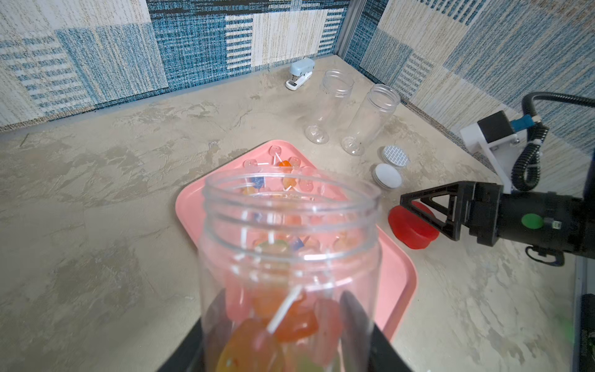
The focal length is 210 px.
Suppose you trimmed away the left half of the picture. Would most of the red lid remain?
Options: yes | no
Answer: yes
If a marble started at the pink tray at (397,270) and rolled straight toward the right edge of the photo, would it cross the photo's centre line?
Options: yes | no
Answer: no
